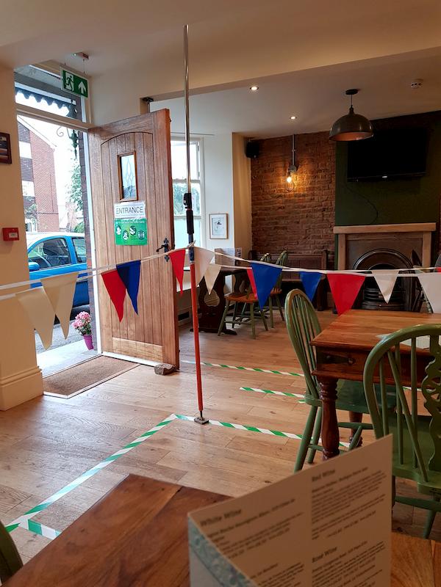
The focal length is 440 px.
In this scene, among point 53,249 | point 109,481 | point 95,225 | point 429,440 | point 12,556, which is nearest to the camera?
point 12,556

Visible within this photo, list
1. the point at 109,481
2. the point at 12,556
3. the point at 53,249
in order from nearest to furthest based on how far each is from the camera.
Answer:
the point at 12,556 → the point at 109,481 → the point at 53,249

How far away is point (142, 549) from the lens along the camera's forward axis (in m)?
0.66

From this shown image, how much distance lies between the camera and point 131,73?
12.3 ft

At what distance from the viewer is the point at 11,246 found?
118 inches

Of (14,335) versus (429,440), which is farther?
(14,335)

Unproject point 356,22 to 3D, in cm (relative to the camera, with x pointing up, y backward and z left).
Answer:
(182, -294, -91)

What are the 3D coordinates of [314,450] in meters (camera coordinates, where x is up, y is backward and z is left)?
(-0.80, -2.23, -0.48)

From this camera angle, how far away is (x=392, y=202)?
19.4ft

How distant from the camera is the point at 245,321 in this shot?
209 inches

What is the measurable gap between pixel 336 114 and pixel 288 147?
113cm

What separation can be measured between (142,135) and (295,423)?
8.26ft

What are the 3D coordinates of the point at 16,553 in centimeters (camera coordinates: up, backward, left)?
(-45, -75, 35)

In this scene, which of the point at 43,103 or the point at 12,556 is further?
the point at 43,103

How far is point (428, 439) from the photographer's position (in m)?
1.50

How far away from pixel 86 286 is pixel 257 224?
278 cm

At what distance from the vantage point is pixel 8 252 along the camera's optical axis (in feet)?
9.78

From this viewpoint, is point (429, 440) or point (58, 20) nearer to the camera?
point (429, 440)

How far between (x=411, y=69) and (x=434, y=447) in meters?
3.89

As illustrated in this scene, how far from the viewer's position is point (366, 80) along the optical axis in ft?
14.2

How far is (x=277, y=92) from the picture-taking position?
14.9ft

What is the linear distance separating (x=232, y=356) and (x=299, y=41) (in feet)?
8.74

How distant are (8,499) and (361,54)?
3364 millimetres
